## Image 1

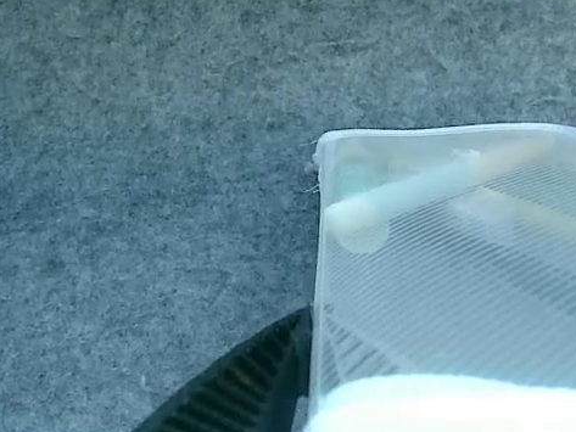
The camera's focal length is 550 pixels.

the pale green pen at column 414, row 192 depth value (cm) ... 25.0
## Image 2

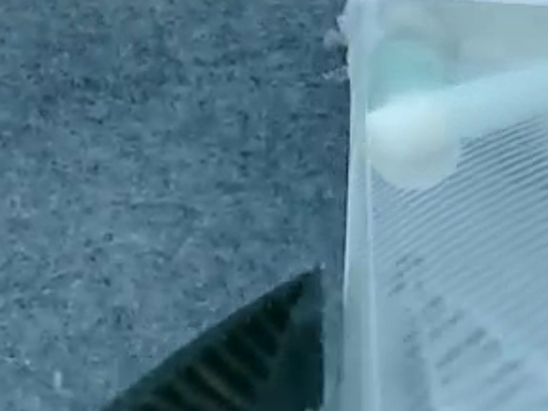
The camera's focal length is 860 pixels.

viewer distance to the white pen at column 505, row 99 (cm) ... 25.7
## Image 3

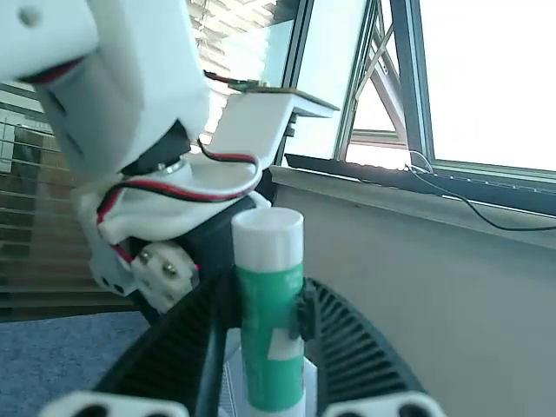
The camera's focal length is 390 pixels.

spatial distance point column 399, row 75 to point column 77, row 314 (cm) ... 86.6
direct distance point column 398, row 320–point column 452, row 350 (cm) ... 7.7
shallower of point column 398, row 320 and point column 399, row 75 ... point column 398, row 320
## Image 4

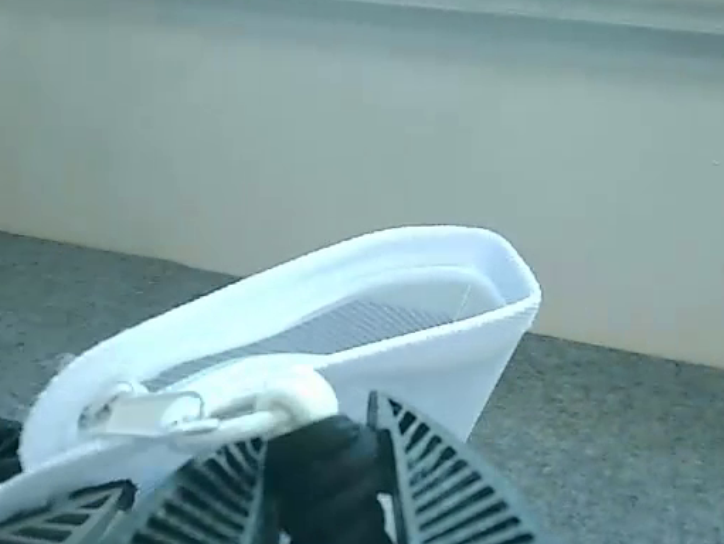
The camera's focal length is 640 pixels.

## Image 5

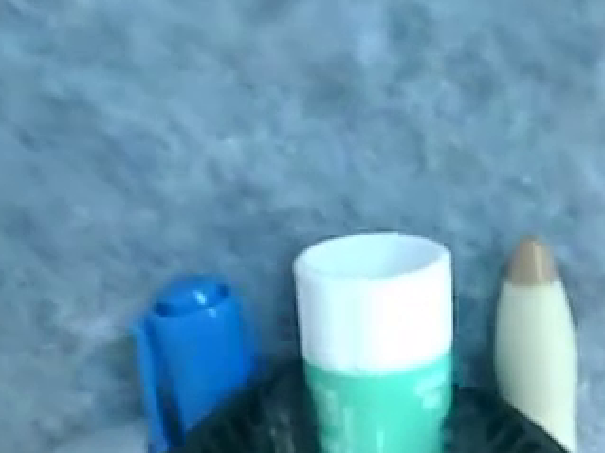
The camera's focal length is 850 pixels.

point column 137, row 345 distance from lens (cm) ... 12.2
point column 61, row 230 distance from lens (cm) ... 12.2
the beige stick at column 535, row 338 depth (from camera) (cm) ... 11.2
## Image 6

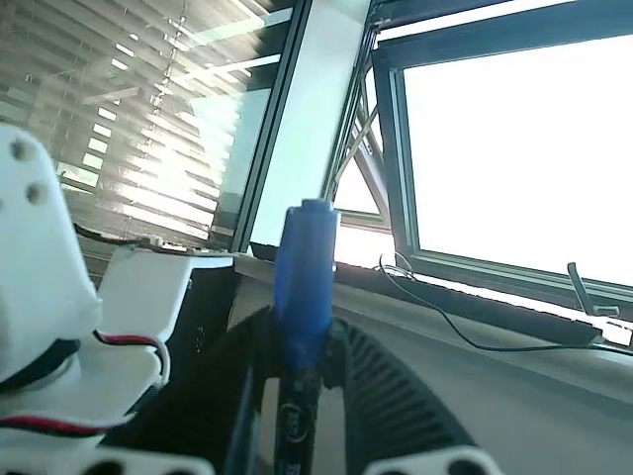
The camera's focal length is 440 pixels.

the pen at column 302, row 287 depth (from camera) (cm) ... 11.6
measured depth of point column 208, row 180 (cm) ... 71.7
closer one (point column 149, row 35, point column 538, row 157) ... point column 149, row 35
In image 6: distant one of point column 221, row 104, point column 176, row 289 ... point column 221, row 104
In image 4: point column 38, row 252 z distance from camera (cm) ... 63.8
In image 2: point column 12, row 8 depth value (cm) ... 28.4
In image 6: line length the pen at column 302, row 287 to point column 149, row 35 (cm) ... 62.8
